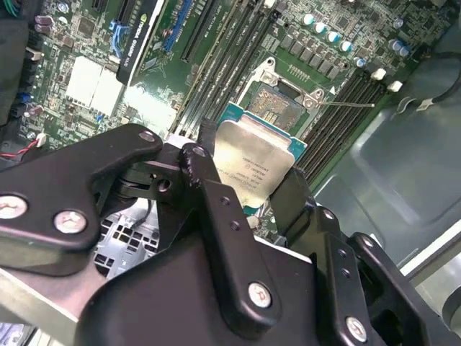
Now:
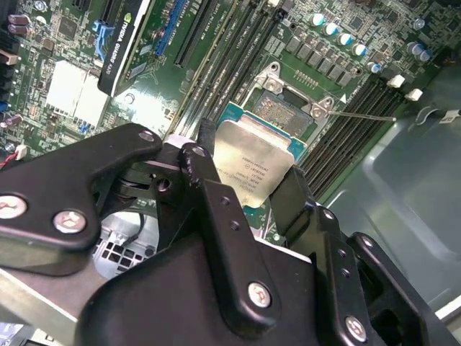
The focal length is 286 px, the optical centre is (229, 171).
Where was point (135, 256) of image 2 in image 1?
[142, 238]
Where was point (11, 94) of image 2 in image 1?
[34, 86]
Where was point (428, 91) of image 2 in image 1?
[408, 83]
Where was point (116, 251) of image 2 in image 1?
[125, 233]
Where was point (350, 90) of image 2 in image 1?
[338, 82]
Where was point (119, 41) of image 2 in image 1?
[136, 38]
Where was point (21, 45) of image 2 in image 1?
[45, 42]
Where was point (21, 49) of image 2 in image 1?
[44, 46]
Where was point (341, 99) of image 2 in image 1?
[331, 90]
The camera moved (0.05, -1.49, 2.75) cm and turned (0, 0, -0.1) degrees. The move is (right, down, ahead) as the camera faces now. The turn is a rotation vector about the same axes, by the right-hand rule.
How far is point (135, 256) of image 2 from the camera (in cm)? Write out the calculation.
In image 1: (142, 238)
Lens distortion: small
Without the rotation = (142, 238) rotated by (0, 0, 0.1) degrees = (142, 238)
Shift in y = 238 - 256 = -18 px
Pixels from centre = 238 - 171 = 67 px
Depth = (focal length * move down - pixels from centre * move ahead) / shift = (286 * (-1.49) - 67 * 2.75) / (-18) = (-426.14 - 184.25) / (-18) = -610.39 / (-18) = 33.9 cm
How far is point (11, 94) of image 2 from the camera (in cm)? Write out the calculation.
In image 1: (34, 86)
Lens distortion: small
Without the rotation = (34, 86) rotated by (0, 0, 0.1) degrees = (34, 86)
Shift in x = 34 - 11 = 23 px
Pixels from centre = 34 - 229 = -195 px
Depth = (focal length * move right - pixels from centre * move ahead) / shift = (286 * 0.05 - (-195) * 2.75) / 23 = (14.3 - (-536.25)) / 23 = 550.55 / 23 = 23.9 cm
